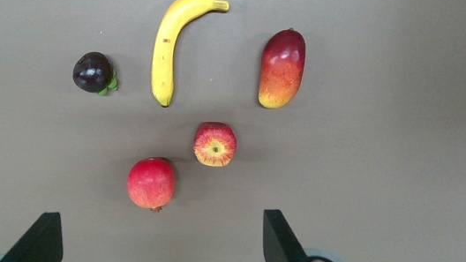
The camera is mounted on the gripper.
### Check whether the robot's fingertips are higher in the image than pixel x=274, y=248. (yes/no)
Yes

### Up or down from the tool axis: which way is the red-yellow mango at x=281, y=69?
Up

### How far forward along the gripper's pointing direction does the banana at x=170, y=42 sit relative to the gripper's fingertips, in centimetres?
Around 36 centimetres

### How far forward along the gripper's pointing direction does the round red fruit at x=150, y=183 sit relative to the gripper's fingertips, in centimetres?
Around 35 centimetres

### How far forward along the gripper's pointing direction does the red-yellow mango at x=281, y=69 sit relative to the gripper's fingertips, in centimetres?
Around 34 centimetres

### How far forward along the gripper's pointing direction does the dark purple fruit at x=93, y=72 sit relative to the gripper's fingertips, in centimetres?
Around 35 centimetres

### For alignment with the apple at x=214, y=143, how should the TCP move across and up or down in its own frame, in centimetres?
Right: 5 centimetres / down: 5 centimetres

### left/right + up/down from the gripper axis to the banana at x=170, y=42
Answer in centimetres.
Left: 1 centimetre, up: 10 centimetres

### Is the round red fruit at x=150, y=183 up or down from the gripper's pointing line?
Down

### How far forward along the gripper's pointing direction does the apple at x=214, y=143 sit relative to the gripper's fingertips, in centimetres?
Around 35 centimetres

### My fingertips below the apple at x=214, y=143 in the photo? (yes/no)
Yes

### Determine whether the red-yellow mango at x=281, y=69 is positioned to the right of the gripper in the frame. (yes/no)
Yes

